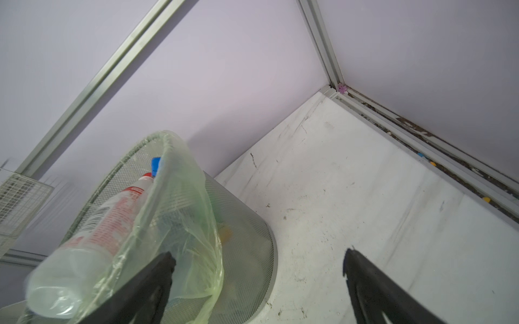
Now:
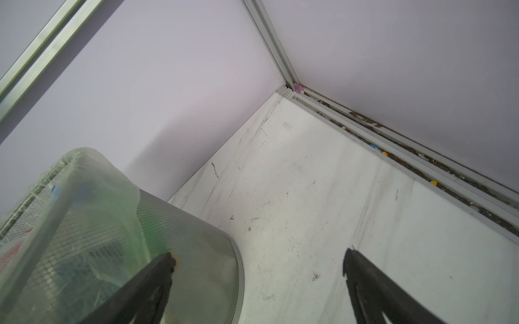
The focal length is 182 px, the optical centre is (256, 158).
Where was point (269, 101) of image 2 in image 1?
[311, 99]
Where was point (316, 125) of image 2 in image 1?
[360, 128]
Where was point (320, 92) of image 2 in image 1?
[366, 94]
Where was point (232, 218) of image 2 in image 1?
[268, 206]
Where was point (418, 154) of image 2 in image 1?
[471, 168]
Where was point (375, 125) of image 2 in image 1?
[424, 133]
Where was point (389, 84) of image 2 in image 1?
[448, 94]
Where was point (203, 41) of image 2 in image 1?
[257, 40]
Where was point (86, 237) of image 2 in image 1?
[180, 199]
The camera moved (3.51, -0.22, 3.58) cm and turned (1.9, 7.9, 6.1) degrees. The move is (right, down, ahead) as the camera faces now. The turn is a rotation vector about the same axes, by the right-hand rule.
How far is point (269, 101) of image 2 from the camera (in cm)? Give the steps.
In image 1: (311, 99)
Lens distortion: small
Corrected for the turn = (311, 99) rotated by (-1.9, -7.9, -6.1) degrees = (278, 103)
Shift in x = 278 - 269 = 9 px, too small to triangulate
Estimated depth: about 54.3 cm
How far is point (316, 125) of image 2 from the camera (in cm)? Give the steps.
In image 1: (360, 128)
Lens distortion: small
Corrected for the turn = (360, 128) rotated by (-1.9, -7.9, -6.1) degrees = (325, 127)
Shift in x = 325 - 316 = 9 px, too small to triangulate
Estimated depth: about 40.3 cm
